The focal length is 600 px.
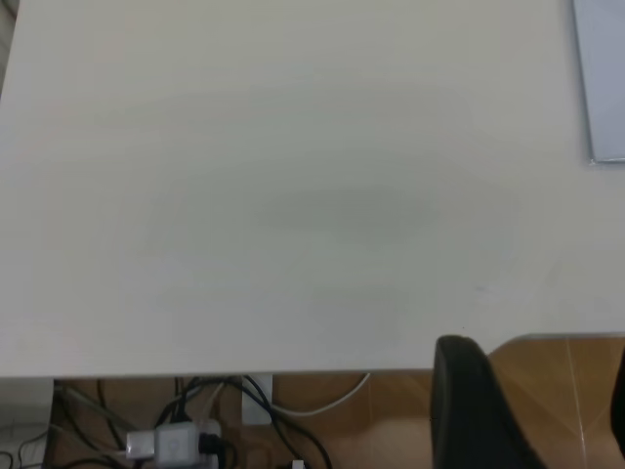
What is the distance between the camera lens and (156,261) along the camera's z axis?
491mm

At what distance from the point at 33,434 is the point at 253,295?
0.994m

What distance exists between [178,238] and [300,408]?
0.850 m

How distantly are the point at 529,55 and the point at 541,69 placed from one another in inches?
0.69

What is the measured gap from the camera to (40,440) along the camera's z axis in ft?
4.050

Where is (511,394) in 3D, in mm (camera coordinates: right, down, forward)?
(407, 324, 1277)

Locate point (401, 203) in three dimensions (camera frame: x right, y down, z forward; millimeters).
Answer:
(68, -31, 494)

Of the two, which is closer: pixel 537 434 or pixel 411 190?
pixel 411 190

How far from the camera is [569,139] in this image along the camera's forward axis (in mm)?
502

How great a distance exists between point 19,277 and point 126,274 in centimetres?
8.9

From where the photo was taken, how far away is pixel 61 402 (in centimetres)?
129.9

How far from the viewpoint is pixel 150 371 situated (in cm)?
46.6

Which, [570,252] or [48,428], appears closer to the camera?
[570,252]

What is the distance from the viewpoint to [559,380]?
4.207ft

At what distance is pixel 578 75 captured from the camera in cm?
52.0

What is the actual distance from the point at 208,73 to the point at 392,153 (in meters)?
0.184

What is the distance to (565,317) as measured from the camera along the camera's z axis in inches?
17.96

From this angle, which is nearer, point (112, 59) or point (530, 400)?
point (112, 59)

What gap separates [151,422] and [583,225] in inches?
41.40

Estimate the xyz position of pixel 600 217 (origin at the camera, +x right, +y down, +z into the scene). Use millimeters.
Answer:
(223, -19, 479)

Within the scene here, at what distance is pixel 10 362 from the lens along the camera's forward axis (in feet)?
1.554
